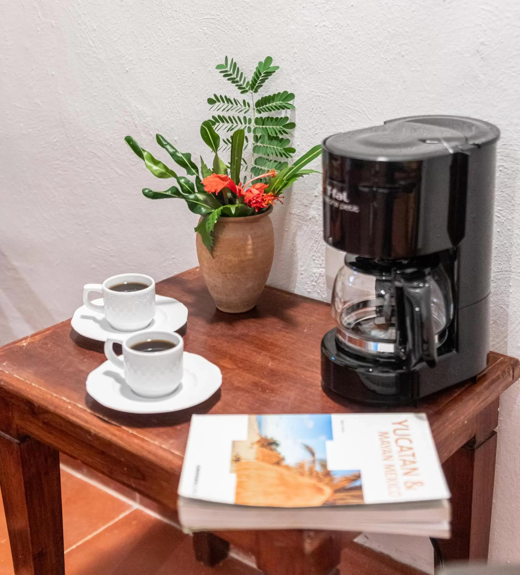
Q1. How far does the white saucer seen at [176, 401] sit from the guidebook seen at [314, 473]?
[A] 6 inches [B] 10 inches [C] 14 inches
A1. [A] 6 inches

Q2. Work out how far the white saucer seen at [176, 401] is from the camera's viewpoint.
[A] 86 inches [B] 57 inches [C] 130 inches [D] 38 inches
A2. [D] 38 inches

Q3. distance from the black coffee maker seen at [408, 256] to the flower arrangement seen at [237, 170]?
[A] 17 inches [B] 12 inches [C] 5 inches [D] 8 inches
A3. [B] 12 inches

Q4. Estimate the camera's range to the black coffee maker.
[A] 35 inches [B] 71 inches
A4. [A] 35 inches

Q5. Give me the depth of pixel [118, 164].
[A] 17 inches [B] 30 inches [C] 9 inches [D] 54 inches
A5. [D] 54 inches

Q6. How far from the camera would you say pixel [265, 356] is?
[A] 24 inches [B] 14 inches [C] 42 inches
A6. [C] 42 inches

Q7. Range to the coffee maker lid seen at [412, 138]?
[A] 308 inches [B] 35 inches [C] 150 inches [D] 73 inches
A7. [B] 35 inches

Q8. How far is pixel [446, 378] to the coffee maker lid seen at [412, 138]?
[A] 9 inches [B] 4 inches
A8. [A] 9 inches

